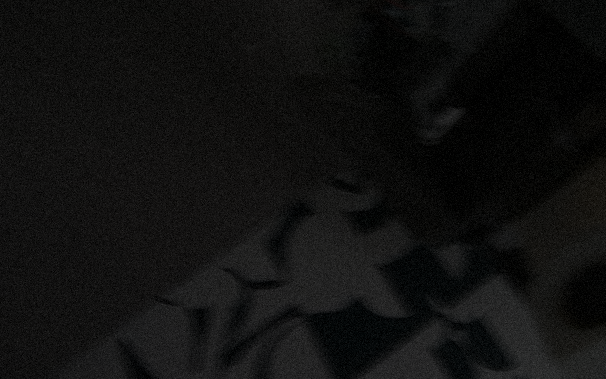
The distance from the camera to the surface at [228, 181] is 56.6 centimeters.
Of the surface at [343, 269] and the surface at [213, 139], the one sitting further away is the surface at [343, 269].
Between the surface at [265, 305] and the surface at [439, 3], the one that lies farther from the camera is the surface at [265, 305].
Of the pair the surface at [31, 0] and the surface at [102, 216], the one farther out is the surface at [102, 216].
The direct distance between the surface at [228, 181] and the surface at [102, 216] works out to 16.0 centimeters.
